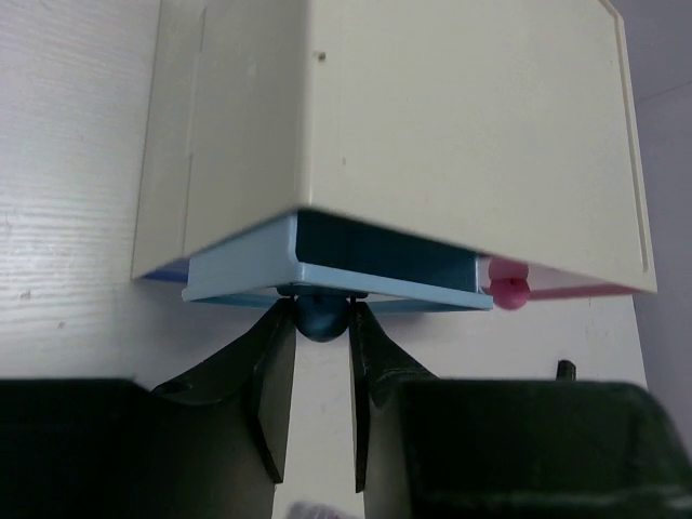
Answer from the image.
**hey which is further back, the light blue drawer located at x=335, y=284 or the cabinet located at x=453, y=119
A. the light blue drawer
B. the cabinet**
B.

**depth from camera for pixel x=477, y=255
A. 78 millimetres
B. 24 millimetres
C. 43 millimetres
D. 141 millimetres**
D.

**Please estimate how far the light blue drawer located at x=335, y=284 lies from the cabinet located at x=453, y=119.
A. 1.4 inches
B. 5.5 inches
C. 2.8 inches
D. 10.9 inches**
C.

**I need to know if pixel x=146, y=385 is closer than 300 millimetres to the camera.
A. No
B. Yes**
B.

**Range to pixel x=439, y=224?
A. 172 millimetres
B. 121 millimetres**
B.

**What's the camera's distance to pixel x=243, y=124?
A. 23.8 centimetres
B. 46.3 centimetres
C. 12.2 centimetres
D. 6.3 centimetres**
C.

